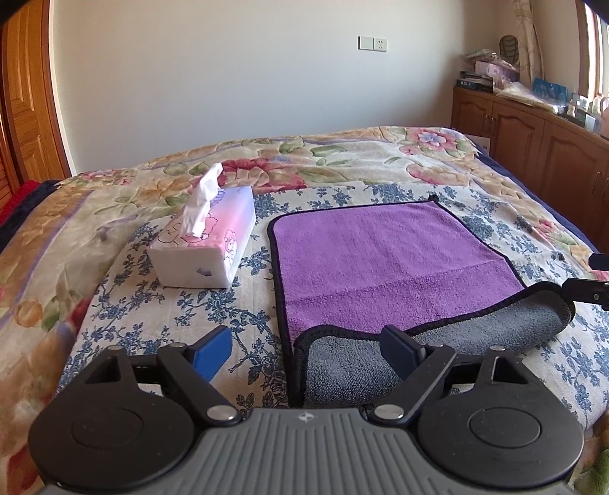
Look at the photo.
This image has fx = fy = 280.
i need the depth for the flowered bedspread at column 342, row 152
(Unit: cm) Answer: 73.0 cm.
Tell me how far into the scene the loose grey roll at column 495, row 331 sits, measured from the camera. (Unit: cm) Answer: 20.3 cm.
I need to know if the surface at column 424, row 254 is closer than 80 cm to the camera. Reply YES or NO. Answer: YES.
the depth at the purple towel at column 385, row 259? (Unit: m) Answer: 0.318 m.
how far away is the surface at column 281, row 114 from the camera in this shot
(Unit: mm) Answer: 1415 mm.
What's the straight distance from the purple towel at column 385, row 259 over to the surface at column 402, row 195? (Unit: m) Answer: 0.205 m.
